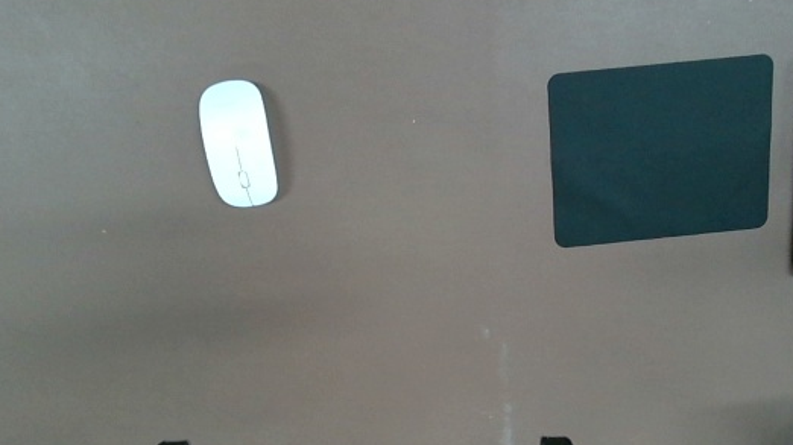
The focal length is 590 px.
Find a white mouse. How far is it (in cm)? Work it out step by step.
Pixel: (237, 143)
Edges: (224, 82), (250, 206)
Apparent span = √((250 - 224)² + (206 - 82)²) = 127 px
Physical span ≈ 11.2 cm
Depth = focal length · physical span / apparent span = 590 · 11.2 / 127 = 52.0 cm
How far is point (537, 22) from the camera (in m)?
0.514
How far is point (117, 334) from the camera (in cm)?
57.4
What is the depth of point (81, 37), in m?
0.508
